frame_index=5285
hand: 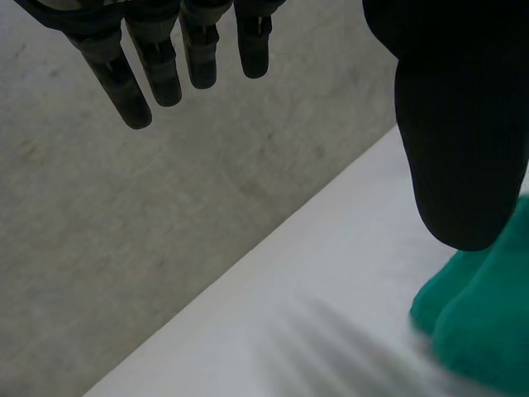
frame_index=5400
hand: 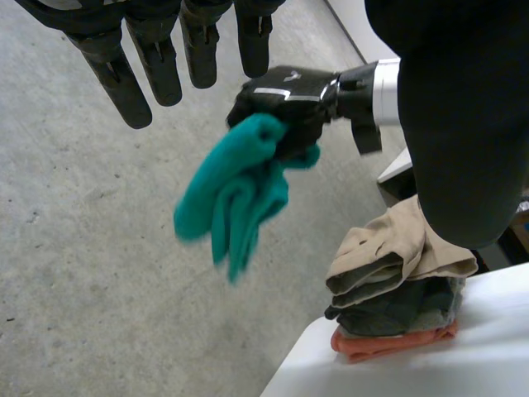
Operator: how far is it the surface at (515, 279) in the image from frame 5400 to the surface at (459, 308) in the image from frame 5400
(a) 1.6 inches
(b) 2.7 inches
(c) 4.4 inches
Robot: (c) 4.4 inches
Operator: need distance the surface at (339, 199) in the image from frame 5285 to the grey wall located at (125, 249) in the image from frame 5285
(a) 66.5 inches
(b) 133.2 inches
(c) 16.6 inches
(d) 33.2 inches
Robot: (c) 16.6 inches
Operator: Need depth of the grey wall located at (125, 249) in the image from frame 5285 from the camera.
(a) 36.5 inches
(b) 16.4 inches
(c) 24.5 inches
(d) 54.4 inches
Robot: (c) 24.5 inches
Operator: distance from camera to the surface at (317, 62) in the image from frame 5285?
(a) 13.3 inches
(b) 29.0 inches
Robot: (b) 29.0 inches
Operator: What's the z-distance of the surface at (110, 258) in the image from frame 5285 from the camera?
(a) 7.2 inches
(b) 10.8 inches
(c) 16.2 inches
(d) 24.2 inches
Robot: (d) 24.2 inches
